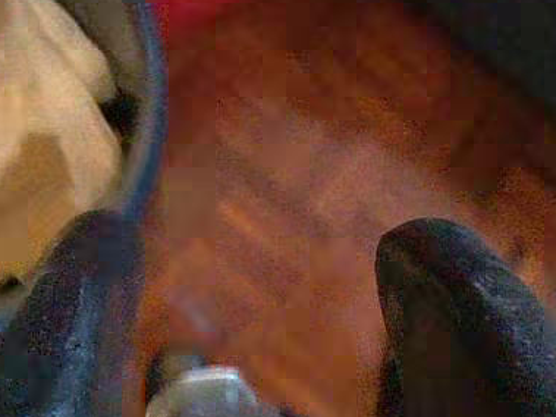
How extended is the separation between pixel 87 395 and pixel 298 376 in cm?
57.4

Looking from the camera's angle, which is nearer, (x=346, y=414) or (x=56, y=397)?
(x=56, y=397)

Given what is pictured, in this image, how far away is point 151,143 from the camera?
1.099ft

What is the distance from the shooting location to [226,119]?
626 millimetres

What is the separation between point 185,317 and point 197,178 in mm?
144

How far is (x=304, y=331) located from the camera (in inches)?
24.39

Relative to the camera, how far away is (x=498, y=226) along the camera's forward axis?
0.68 metres

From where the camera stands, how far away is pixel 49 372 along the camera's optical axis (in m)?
0.06

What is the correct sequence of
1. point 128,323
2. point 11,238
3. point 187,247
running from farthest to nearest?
point 187,247 > point 11,238 > point 128,323

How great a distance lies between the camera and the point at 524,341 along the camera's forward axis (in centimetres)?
6.8

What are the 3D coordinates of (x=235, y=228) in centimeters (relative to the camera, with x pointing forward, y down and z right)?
(61.7, 2.1, -4.6)

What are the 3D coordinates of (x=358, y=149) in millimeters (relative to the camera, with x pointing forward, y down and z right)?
(653, -63, 85)

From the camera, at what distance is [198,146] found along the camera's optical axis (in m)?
0.62

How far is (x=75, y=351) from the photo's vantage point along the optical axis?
2.46 inches

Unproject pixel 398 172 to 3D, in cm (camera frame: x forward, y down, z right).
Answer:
(66.0, -3.8, 12.8)

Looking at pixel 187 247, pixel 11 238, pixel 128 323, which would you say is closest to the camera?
pixel 128 323

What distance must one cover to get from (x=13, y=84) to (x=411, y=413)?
0.43 meters

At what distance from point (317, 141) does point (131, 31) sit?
1.030ft

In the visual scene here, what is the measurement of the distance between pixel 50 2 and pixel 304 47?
0.31 m

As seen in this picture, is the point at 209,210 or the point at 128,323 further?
the point at 209,210

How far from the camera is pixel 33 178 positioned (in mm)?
435

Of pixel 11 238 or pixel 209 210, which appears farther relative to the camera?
pixel 209 210

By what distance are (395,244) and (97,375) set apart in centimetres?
5.4
